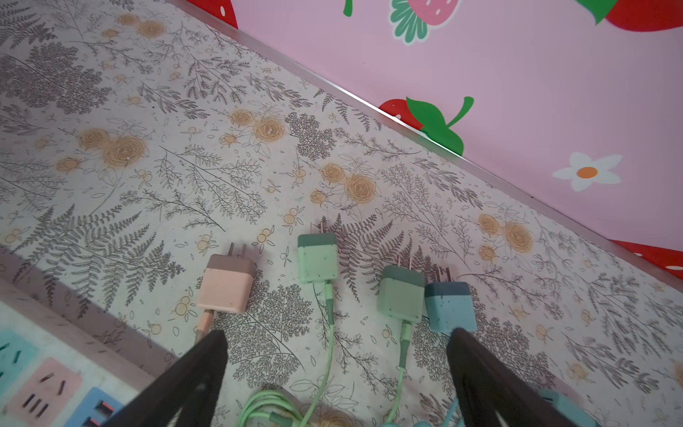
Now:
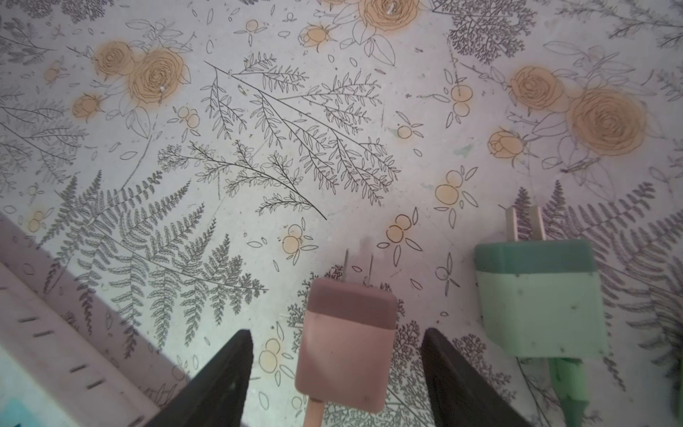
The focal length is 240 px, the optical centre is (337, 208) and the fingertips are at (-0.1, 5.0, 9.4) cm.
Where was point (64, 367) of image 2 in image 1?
[41, 314]
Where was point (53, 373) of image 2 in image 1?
[35, 315]
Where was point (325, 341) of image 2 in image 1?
[214, 280]
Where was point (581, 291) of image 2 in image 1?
[328, 252]
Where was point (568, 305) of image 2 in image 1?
[323, 257]
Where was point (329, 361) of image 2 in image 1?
[215, 289]
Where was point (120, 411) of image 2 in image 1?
[80, 337]
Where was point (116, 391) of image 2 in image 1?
[75, 330]
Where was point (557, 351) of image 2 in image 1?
[317, 276]
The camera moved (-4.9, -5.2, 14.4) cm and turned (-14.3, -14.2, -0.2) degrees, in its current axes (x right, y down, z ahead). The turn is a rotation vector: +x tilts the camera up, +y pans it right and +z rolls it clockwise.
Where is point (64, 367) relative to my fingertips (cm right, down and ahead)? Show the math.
In image 1: (41, 314)
Lens distortion: small
Without the rotation = (41, 314) rotated by (14.3, 14.2, 0.2) degrees = (169, 233)
Disparity in y = 233 - 367 = -134 px
Pixels from centre = 233 - 208 = 25 px
Depth = (focal length * move down - pixels from centre * move ahead) / disparity = (240 * (-5.2) - 25 * 14.4) / (-134) = (-1248 - 360) / (-134) = -1608 / (-134) = 12.0 cm
Right of the camera: about -13.7 cm
Down from the camera: about 7.5 cm
From the fingertips = (right, down, depth) - fingertips = (-13.7, 7.5, 12.0) - (-0.1, 5.0, 9.4) = (-13.6, 2.5, 2.6) cm
Between the fingers? no
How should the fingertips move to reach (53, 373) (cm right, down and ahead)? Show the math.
In image 1: (35, 315)
Lens distortion: small
Without the rotation = (35, 315) rotated by (14.3, 14.2, 0.2) degrees = (166, 234)
Disparity in y = 234 - 373 = -139 px
Pixels from centre = 234 - 208 = 26 px
Depth = (focal length * move down - pixels from centre * move ahead) / disparity = (240 * (-5.2) - 26 * 14.4) / (-139) = (-1248 - 374.4) / (-139) = -1622.4 / (-139) = 11.7 cm
Right of the camera: about -13.9 cm
Down from the camera: about 7.6 cm
From the fingertips = (right, down, depth) - fingertips = (-13.9, 7.6, 11.7) - (-0.1, 5.0, 9.4) = (-13.8, 2.6, 2.3) cm
Between the fingers? no
